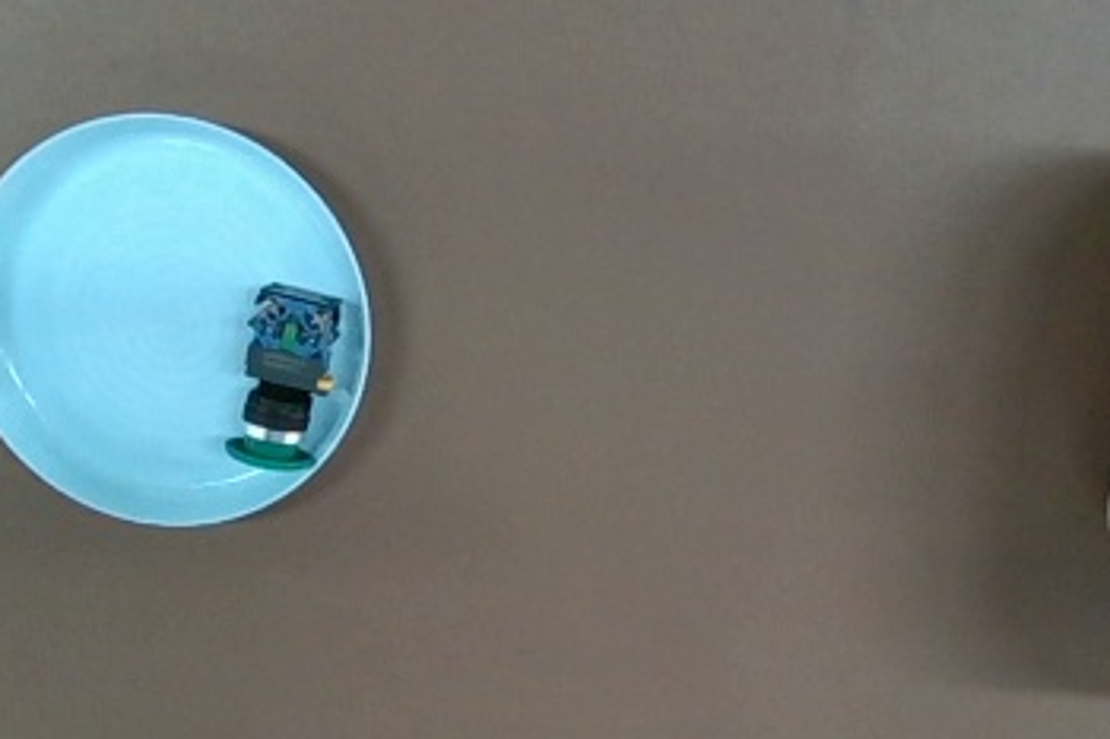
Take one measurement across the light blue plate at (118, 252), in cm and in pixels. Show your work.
Physical span ~ 18.3 cm
Edge pixels: (163, 115), (163, 524)
Span in pixels = 524 - 115 = 409 px
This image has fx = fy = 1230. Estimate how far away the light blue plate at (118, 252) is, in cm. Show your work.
Distance = focal length * physical span / span in pixels = 1230 * 18.3 / 409 = 55.0 cm
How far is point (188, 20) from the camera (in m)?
0.526
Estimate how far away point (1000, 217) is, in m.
0.540
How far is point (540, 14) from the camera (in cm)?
52.3
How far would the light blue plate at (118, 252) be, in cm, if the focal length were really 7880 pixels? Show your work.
Distance = focal length * physical span / span in pixels = 7880 * 18.3 / 409 = 352.6 cm
